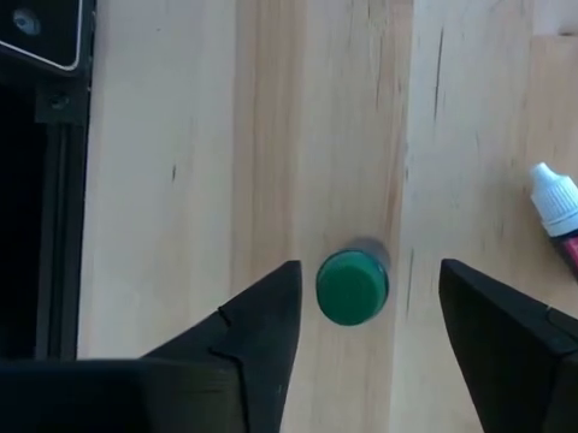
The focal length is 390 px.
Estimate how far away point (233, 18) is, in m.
0.16
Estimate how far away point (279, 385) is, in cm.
8.3
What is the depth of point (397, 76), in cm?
15.2
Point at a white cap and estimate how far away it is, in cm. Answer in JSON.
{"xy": [567, 211], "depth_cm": 13.0}
